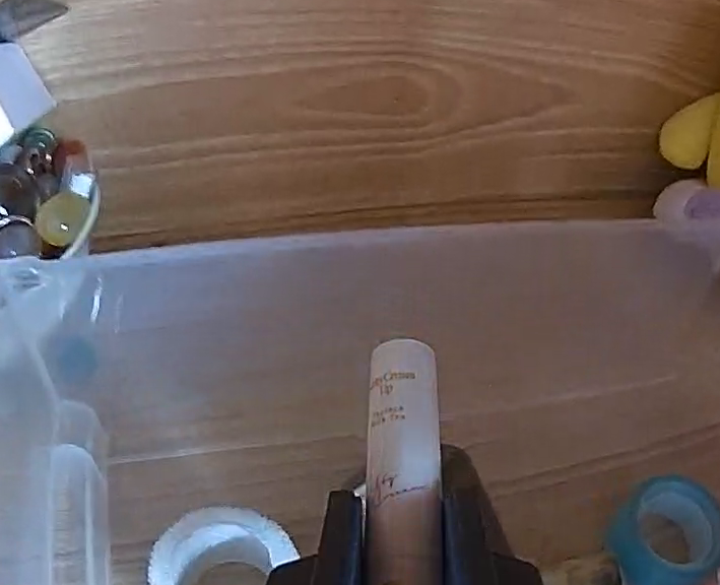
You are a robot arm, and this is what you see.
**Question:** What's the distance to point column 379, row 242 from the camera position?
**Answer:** 169 mm

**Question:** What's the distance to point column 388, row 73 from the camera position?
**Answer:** 263 mm

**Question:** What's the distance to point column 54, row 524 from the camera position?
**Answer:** 153 mm

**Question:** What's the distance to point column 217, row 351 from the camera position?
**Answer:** 186 mm

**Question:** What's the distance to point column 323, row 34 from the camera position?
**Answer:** 243 mm

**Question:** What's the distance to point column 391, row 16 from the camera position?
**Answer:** 245 mm

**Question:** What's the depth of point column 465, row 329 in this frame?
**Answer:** 203 mm

